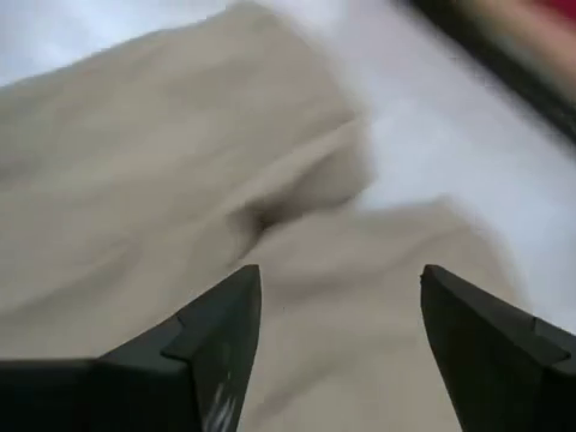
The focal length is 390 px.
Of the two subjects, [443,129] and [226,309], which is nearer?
[226,309]

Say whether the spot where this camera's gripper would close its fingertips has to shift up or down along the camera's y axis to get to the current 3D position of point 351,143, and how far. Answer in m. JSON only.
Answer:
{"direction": "up", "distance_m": 0.091}

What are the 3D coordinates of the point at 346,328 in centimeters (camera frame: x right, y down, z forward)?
(4.9, 9.4, 32.3)

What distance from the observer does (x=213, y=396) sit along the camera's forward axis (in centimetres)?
6.8

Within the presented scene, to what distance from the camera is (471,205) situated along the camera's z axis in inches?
16.16

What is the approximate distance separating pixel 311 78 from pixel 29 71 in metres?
0.273

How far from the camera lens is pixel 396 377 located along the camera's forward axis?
30.9 centimetres

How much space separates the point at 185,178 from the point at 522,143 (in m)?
0.399

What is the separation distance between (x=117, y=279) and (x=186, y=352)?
0.889ft

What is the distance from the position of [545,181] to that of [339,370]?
1.108 ft

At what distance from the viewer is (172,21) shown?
1.452 ft

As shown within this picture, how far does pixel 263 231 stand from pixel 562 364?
0.992 feet

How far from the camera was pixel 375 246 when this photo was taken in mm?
367

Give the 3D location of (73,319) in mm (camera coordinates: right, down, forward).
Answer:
(-158, 77, 292)

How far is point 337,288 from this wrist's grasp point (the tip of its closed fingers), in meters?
0.236

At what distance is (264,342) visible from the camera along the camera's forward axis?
0.307m

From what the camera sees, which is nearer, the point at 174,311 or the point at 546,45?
the point at 174,311

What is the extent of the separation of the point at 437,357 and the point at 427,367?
254 mm

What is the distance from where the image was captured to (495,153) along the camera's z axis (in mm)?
447

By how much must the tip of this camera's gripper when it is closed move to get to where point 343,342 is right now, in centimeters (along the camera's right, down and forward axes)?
(3.1, 8.5, 20.8)

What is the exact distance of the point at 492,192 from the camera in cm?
42.3

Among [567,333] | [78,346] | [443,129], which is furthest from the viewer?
[443,129]

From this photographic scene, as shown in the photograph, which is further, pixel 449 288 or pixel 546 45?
pixel 546 45

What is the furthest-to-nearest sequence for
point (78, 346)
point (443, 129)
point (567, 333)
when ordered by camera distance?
point (443, 129), point (78, 346), point (567, 333)

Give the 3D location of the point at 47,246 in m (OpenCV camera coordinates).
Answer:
(-0.183, 0.023, 0.301)

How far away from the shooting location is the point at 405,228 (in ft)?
1.259

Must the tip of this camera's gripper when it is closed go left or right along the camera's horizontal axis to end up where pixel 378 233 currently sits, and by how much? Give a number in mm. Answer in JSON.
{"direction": "right", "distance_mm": 73}
